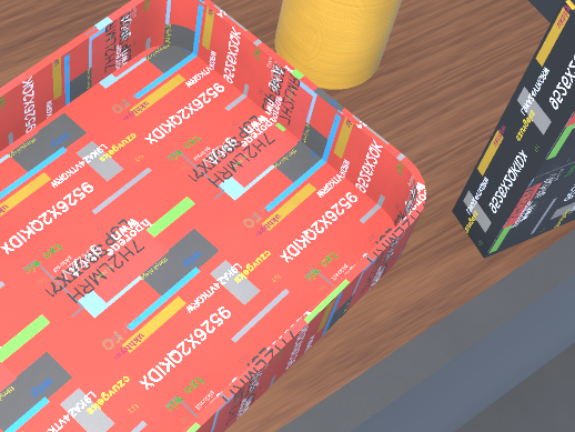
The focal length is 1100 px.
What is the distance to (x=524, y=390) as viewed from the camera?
569 millimetres

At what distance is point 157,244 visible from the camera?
0.581 metres

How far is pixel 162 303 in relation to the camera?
0.563m

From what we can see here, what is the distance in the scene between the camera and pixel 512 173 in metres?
0.557

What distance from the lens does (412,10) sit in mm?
702

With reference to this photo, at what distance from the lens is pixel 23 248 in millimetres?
567

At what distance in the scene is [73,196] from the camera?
1.930 feet
